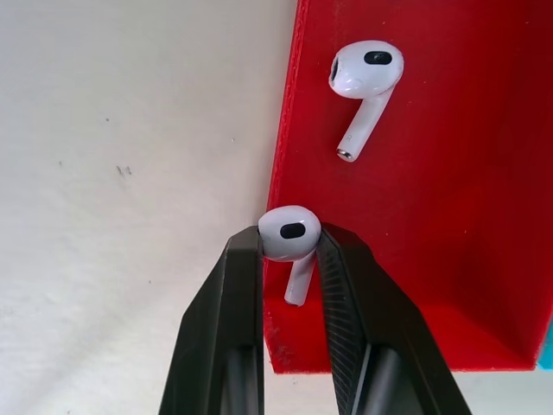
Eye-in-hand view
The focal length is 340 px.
The straight-line distance between the earbuds at (289, 234) and the spot at (188, 22) is 7.5cm.
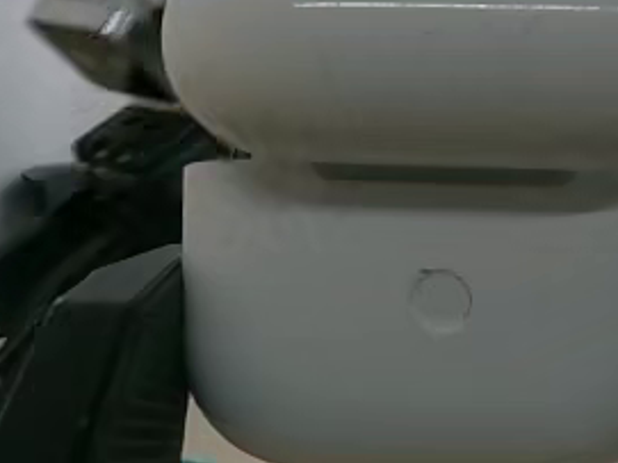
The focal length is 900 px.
The straight-line distance between the spot at (375, 347) and the case at (432, 334) is 0.6cm.
